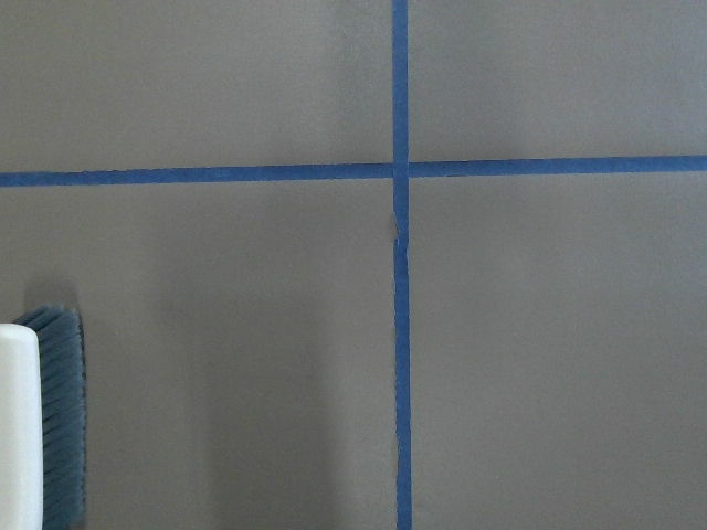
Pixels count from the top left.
depth to point (645, 374)	33.3 cm
point (113, 443) z distance from camera	35.4 cm
lens-to-point (231, 389) distance	35.0 cm
depth reading for point (471, 349)	34.0 cm
point (192, 398) range from camera	35.1 cm
d(point (350, 98), point (391, 210))	7.9 cm
